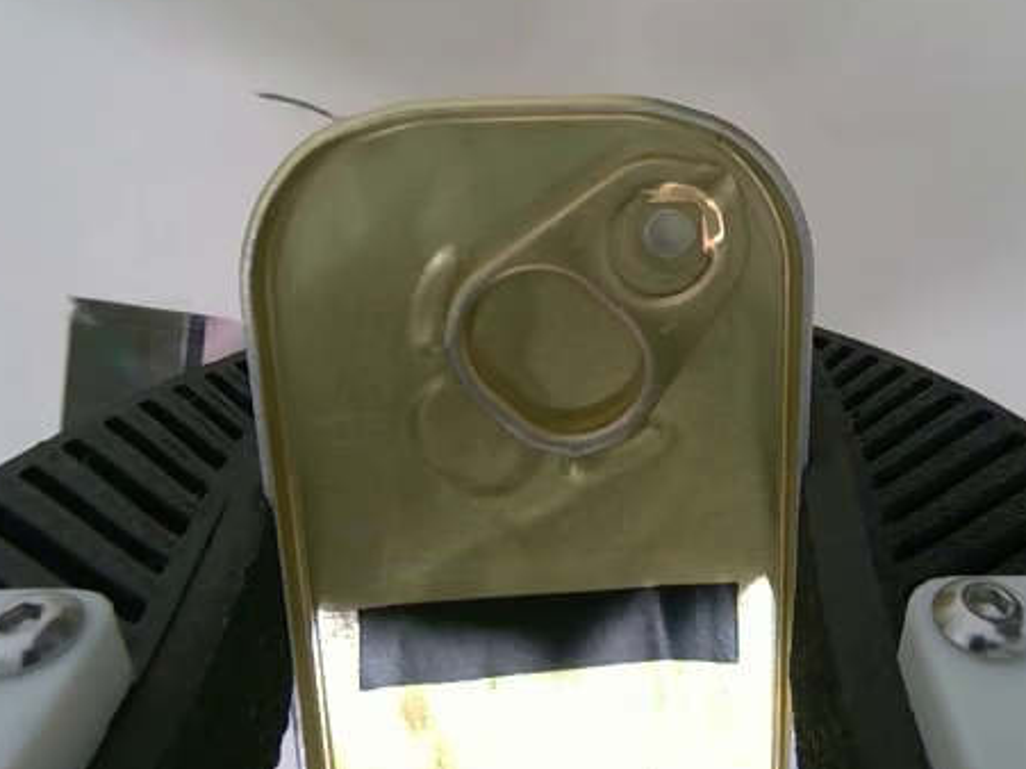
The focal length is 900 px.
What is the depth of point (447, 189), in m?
0.082
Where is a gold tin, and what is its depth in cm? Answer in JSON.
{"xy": [528, 310], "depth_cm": 8.5}
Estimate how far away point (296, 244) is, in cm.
8.2
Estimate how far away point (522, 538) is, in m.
0.089
